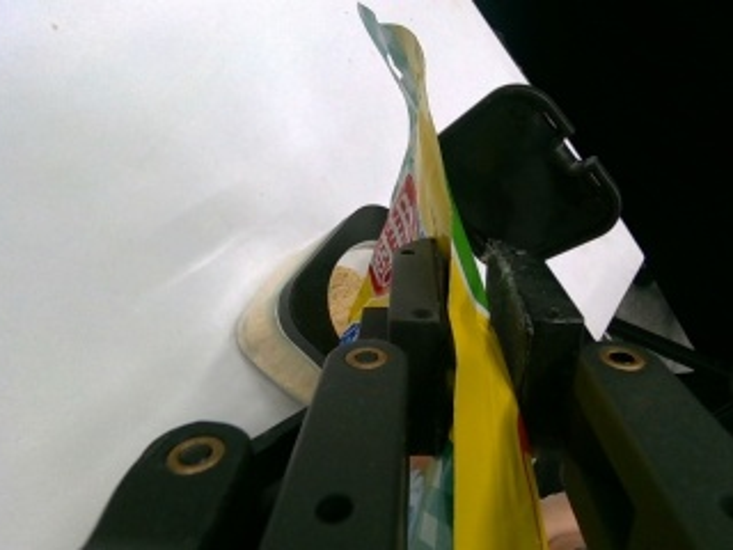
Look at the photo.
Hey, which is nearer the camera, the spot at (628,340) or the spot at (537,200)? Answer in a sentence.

The nearer to the camera, of the spot at (628,340) and the spot at (537,200), is the spot at (537,200).

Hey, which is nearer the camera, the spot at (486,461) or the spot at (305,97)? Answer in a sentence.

The nearer to the camera, of the spot at (486,461) and the spot at (305,97), is the spot at (486,461).

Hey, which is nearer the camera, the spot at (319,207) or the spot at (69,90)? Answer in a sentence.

The nearer to the camera, of the spot at (319,207) and the spot at (69,90), is the spot at (69,90).

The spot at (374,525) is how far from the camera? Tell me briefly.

The spot at (374,525) sits 4.8 cm from the camera.

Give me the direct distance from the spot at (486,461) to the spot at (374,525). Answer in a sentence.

The spot at (374,525) lies at a distance from the spot at (486,461) of about 2.7 cm.

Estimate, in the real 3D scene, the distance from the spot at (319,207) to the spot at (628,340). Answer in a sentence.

Measured point to point, the spot at (319,207) and the spot at (628,340) are 131.5 cm apart.

